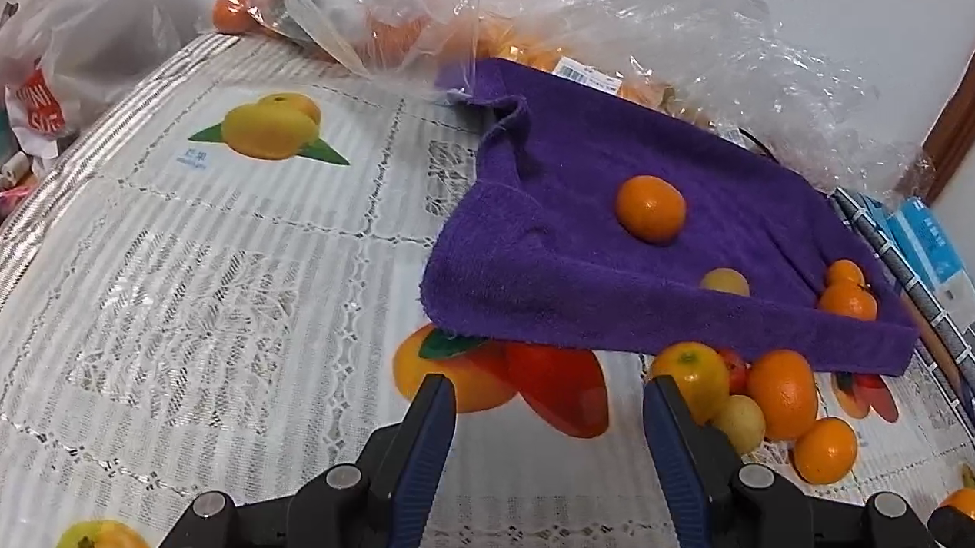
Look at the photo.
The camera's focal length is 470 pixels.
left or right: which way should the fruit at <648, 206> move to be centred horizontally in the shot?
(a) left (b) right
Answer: a
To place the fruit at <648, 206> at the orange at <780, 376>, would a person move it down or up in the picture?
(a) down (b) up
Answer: a
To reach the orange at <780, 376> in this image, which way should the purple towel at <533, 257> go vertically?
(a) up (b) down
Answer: b
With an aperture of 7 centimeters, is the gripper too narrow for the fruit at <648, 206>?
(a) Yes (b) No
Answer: b
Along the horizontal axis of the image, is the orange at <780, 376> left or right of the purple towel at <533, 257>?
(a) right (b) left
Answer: a
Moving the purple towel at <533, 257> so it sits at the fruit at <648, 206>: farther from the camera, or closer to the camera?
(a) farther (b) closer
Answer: a
